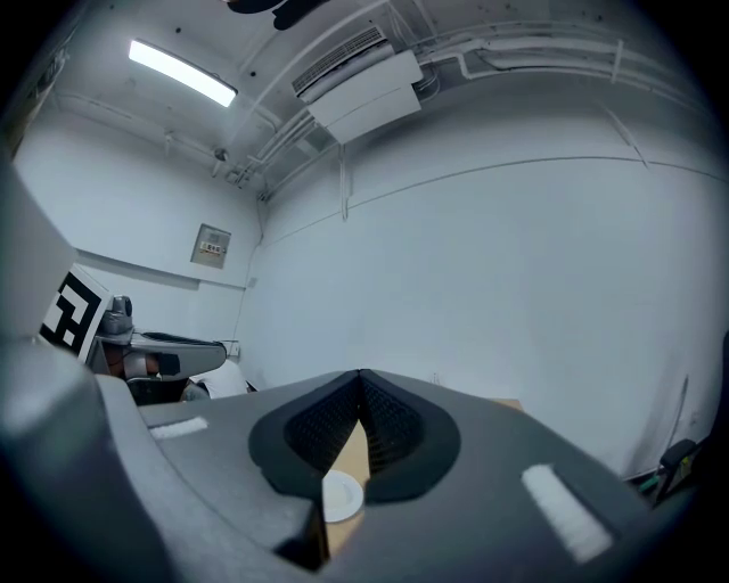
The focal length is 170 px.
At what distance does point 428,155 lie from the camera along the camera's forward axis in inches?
45.41

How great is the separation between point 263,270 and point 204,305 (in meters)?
0.98

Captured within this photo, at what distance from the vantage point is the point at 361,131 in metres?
1.36

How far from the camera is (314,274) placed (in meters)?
1.55

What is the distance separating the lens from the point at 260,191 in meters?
2.39

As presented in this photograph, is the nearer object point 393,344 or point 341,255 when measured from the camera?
point 393,344

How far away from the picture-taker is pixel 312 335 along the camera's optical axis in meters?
1.42

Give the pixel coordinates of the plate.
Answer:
(340, 497)

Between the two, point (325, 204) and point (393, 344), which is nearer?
point (393, 344)

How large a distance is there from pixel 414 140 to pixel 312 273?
156.5 centimetres

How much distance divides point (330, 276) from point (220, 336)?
199.2 centimetres

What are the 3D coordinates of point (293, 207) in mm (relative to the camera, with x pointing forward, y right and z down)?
(2044, -934, -1054)

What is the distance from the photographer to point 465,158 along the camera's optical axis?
987 mm

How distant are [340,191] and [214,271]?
200.4 cm

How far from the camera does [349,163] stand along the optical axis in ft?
5.39

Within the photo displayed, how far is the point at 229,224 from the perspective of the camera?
82.05 inches

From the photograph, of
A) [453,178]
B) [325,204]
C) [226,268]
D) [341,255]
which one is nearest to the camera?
[453,178]

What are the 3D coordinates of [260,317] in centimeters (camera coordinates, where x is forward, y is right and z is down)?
(194.9, -130.5, 36.1)
